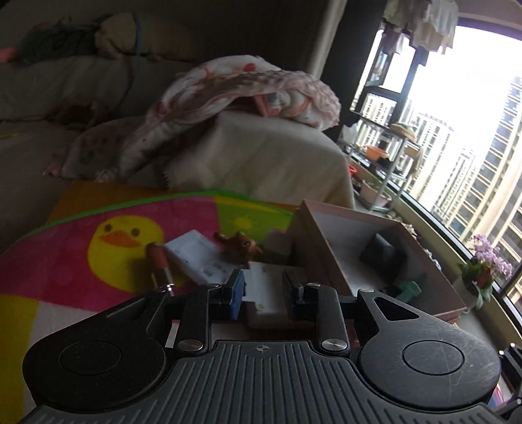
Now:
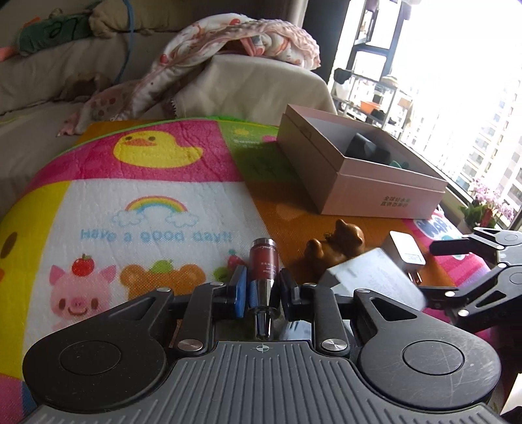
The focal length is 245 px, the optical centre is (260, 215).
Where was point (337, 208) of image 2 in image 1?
hidden
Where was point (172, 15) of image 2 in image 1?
[183, 43]
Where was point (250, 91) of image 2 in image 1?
[258, 164]
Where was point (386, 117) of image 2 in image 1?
[391, 165]
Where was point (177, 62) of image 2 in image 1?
[176, 116]
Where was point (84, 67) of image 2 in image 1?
[84, 87]
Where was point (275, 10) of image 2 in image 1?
[294, 51]
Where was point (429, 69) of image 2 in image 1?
[439, 117]
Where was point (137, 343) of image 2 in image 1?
on the gripper
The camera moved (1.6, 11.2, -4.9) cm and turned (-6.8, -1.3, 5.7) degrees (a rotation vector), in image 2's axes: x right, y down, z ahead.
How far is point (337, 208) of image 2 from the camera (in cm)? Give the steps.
Match in image 1: hidden, so can't triangulate
Estimated depth ≈ 24.8 cm
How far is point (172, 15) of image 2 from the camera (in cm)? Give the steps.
Match in image 1: (183, 43)
Lens distortion: too large to triangulate
Estimated depth ≈ 69.4 cm
